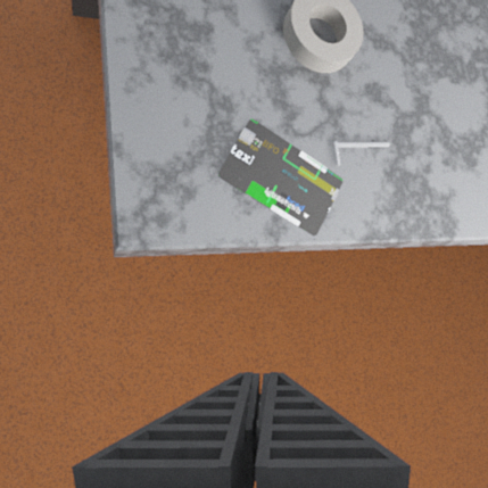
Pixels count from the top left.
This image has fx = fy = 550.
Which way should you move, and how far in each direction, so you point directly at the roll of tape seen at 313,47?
2.1 cm right / 10.1 cm up
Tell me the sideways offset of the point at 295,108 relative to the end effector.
0.6 cm right
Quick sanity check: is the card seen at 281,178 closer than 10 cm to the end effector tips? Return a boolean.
false
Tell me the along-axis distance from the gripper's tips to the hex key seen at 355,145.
31.5 cm
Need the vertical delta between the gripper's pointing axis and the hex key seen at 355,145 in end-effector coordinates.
2.8 cm up
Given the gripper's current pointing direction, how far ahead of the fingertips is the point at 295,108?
31.3 cm
